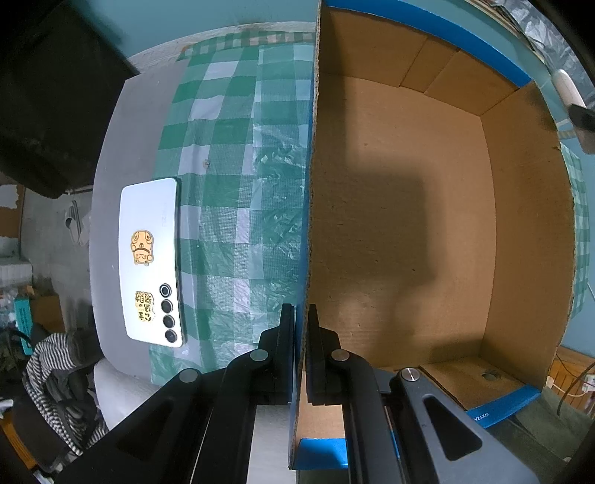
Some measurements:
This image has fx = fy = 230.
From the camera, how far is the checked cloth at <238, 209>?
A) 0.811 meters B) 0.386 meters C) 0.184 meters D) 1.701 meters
C)

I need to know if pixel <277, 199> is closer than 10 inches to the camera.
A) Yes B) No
A)

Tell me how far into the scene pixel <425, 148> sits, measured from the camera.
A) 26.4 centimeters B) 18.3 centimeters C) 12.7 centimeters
B)

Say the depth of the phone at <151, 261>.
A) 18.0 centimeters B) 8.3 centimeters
A)

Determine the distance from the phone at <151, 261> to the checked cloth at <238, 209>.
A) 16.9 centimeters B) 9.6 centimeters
B)

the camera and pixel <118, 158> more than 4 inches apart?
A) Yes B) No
A)

